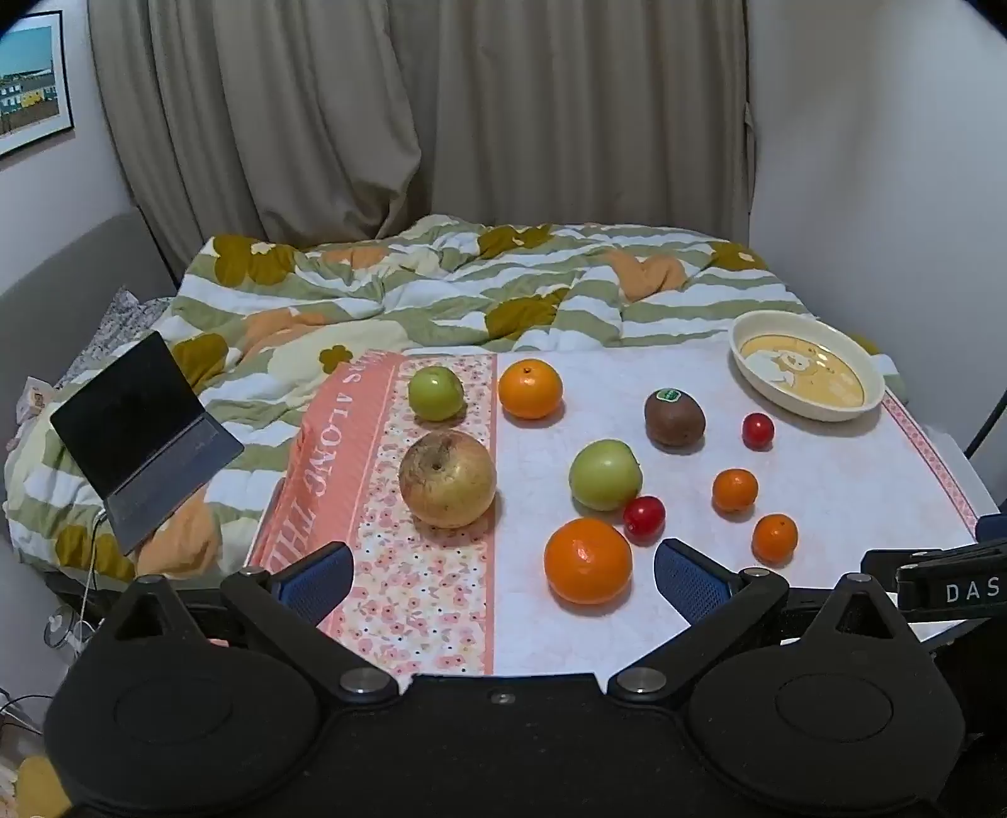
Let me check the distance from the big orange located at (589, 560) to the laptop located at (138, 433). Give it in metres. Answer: 0.889m.
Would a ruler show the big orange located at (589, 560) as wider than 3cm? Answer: Yes.
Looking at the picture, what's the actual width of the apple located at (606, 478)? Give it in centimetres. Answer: 5.3cm.
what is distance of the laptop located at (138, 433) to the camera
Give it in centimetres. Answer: 71.6cm.
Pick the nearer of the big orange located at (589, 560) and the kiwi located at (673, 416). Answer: The big orange.
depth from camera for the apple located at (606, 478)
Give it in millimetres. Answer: 331mm.
